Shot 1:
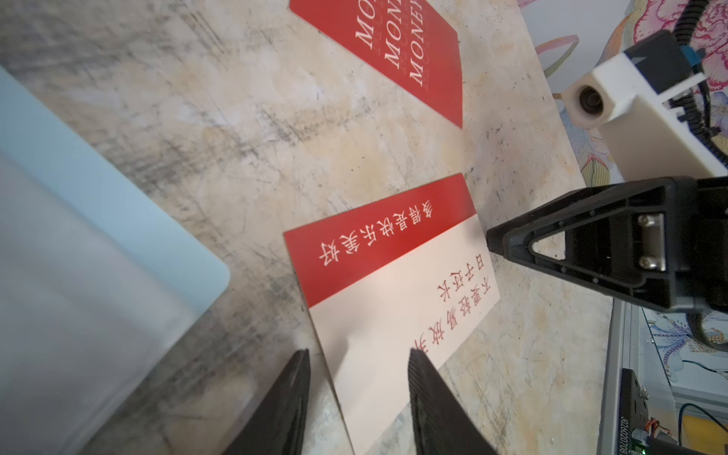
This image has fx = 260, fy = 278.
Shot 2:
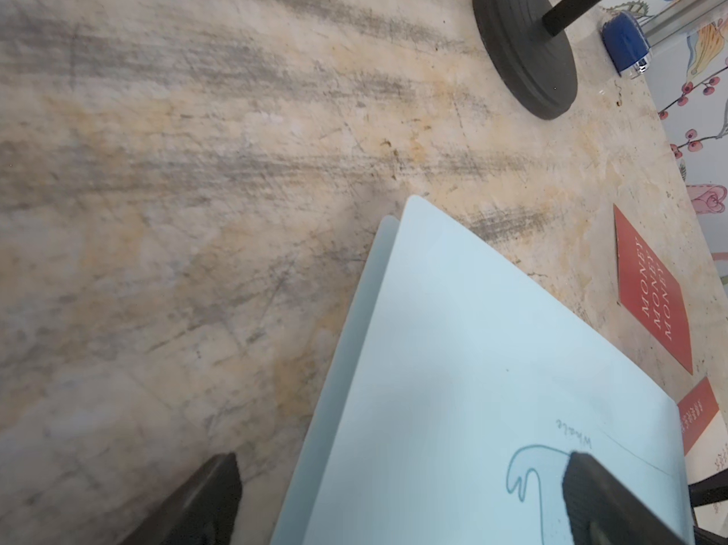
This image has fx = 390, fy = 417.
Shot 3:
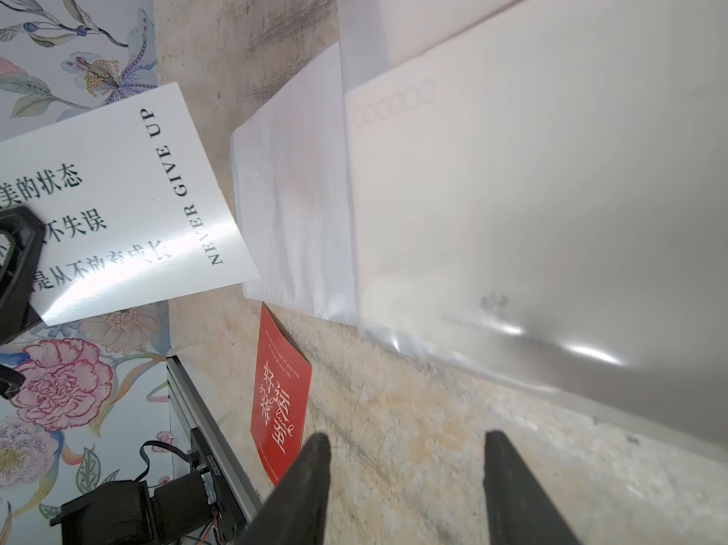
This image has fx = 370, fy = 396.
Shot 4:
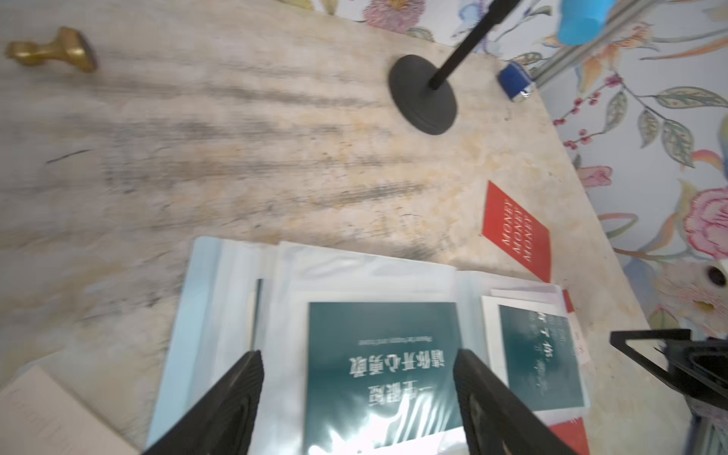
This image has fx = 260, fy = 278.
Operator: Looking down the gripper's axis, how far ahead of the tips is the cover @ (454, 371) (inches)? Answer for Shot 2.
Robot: That'd be 1.9 in.
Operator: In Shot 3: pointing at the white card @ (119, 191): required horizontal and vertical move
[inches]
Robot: Roughly 5.2 in to the left and 1.4 in up.
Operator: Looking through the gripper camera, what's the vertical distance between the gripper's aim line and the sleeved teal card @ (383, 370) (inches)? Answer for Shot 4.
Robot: It's 3.8 in down.
